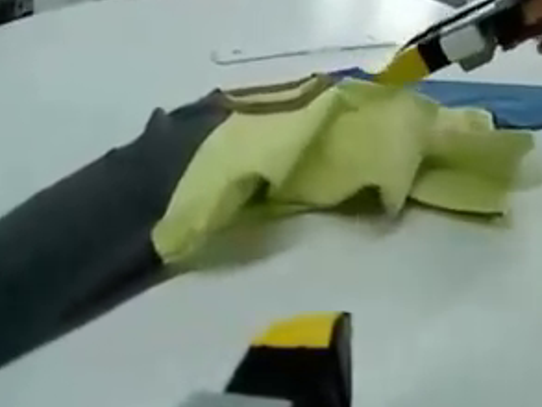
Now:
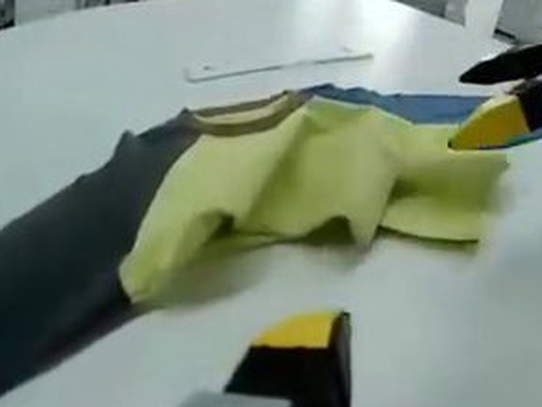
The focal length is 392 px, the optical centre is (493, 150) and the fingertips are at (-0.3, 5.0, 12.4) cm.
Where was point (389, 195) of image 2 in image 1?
[417, 169]
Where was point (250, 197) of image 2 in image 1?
[283, 168]
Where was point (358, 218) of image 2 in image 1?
[388, 189]
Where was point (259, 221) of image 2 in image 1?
[292, 190]
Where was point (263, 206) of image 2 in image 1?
[296, 177]
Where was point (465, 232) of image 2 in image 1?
[491, 205]
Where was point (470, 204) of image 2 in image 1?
[496, 180]
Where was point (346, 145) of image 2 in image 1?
[376, 122]
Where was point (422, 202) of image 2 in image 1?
[450, 177]
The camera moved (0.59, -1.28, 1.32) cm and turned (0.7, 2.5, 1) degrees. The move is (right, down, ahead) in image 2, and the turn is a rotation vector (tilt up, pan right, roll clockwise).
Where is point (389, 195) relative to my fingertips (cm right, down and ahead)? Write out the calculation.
Match in image 1: (417, 169)
Lens distortion: small
Without the rotation = (417, 169) rotated by (-0.7, -2.5, -1) degrees = (399, 175)
Parallax in y = 175 - 195 = -20 px
Pixels from centre = 175 - 150 = 25 px
Depth = (focal length * move down - pixels from centre * move ahead) / parallax = (392 * (-1.28) - 25 * 1.32) / (-20) = (-501.76 - 33) / (-20) = -534.76 / (-20) = 26.7 cm
Right of the camera: about -7.3 cm
Down from the camera: about 3.1 cm
From the fingertips = (right, down, depth) - fingertips = (-7.3, 3.1, 26.7) - (-0.3, 5.0, 12.4) = (-7.0, -1.9, 14.3) cm
Is that point where the fingertips would close? no
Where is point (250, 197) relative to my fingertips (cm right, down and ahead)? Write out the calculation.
Match in image 1: (283, 168)
Lens distortion: too large to triangulate
Depth: about 20.4 cm
Right of the camera: about -14.8 cm
Down from the camera: about 2.8 cm
From the fingertips = (right, down, depth) - fingertips = (-14.8, 2.8, 20.4) - (-0.3, 5.0, 12.4) = (-14.5, -2.2, 8.0) cm
Is that point where the fingertips would close? no
